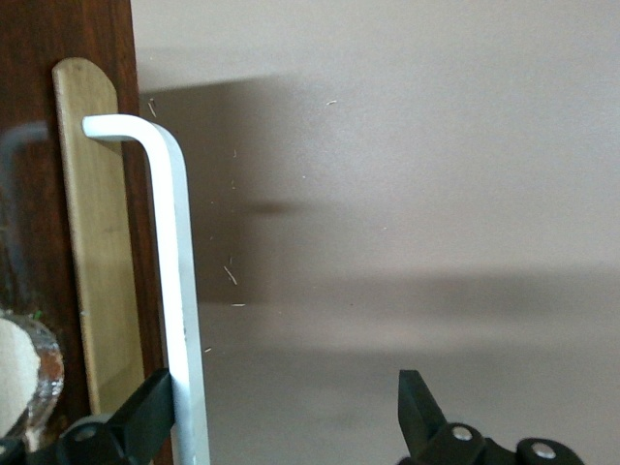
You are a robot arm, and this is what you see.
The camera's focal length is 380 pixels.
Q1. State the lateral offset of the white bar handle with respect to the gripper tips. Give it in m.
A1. Left: 0.036 m

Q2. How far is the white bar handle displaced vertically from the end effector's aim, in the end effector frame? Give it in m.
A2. Down: 0.012 m

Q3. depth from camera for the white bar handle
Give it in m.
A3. 0.139 m

